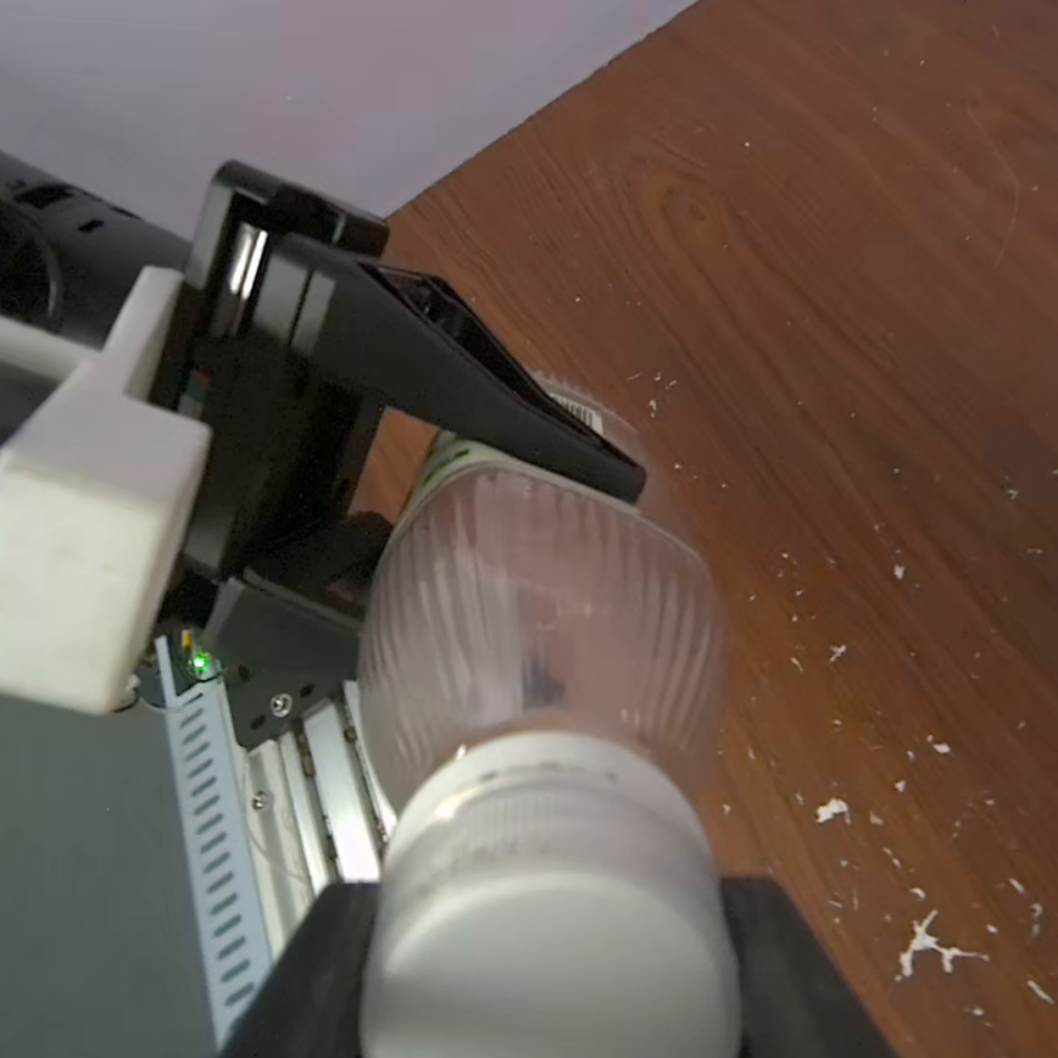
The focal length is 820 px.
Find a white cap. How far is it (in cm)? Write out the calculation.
Location: (551, 1000)
Edges: (369, 957), (733, 957)
Apparent span = 733 - 369 = 364 px
Actual span ≈ 3.5 cm
Depth = focal length · actual span / apparent span = 820 · 3.5 / 364 = 7.9 cm
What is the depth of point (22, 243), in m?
0.181
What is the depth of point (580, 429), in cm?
16.4
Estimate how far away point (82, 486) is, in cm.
9.9
